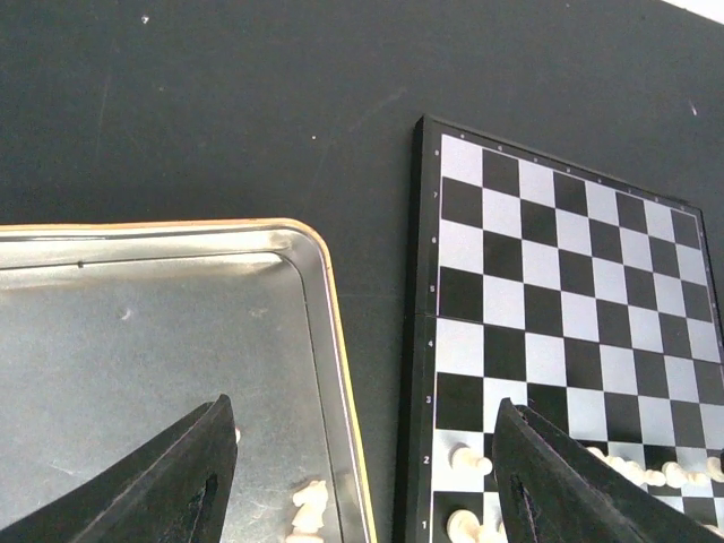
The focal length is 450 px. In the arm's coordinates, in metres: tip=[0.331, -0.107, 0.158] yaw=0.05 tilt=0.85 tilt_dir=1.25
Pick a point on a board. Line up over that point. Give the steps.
Board: at (561, 299)
Where the gripper would land: (258, 425)
Gap right in the image: about 0.193 m
Gap up in the image: about 0.083 m
Image right, in the arm's axes = (cos(yaw), sin(yaw)) = (cos(0.05), sin(0.05)) = (0.999, 0.050)
Image up, in the arm's axes = (-sin(yaw), cos(yaw)) = (-0.050, 0.999)
Move = gap right * image right + gap up * image up = 0.193 * (0.999, 0.050) + 0.083 * (-0.050, 0.999) = (0.189, 0.093) m
Goal = tip + move = (0.331, -0.107) + (0.189, 0.093) = (0.520, -0.014) m
Distance to move = sqrt(0.189^2 + 0.093^2) = 0.211 m
Lined up before moving (within 0.02 m)? 0.211 >= 0.02, so no
